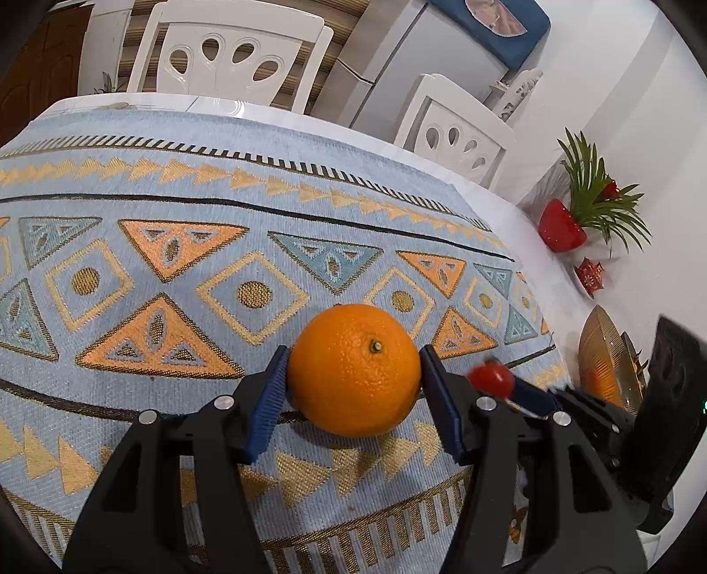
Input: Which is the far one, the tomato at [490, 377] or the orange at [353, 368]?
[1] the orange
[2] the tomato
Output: [2]
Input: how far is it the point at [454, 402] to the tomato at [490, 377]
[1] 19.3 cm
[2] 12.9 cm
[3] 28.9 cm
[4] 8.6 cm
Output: [4]
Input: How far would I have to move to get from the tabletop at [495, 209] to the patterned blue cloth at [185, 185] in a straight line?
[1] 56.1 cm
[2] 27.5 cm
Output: [1]
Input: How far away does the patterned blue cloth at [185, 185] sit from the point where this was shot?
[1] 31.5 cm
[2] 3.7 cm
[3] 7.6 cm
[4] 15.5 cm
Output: [4]
